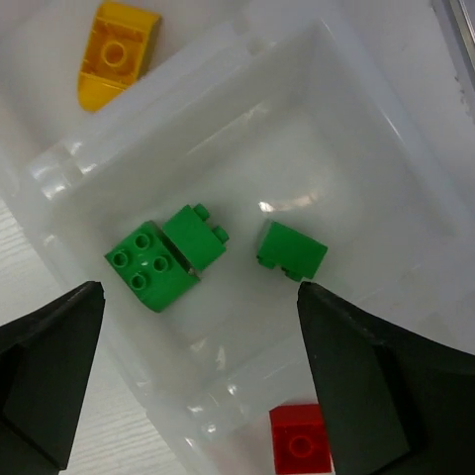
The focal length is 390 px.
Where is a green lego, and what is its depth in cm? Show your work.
Position in the image: (288, 249)
Opposite edges: (262, 240), (319, 266)
Size in the image = √((319 − 262)² + (266 − 240)²) = 63 px
True size ≈ 3.3 cm
Distance from the camera = focal length × true size / size in the image = 390 × 3.3 / 63 = 20.4 cm
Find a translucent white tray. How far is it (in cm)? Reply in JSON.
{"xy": [273, 119], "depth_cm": 22.5}
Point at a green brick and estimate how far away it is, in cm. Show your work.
Position in the image: (200, 242)
Opposite edges: (178, 213), (217, 258)
Size in the image = √((217 − 178)² + (258 − 213)²) = 60 px
True size ≈ 3.1 cm
Distance from the camera = focal length × true size / size in the image = 390 × 3.1 / 60 = 20.1 cm
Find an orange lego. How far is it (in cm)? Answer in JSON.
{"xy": [121, 42], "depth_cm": 21.3}
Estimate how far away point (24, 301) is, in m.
0.249
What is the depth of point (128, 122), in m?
0.156
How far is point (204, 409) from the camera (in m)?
0.164
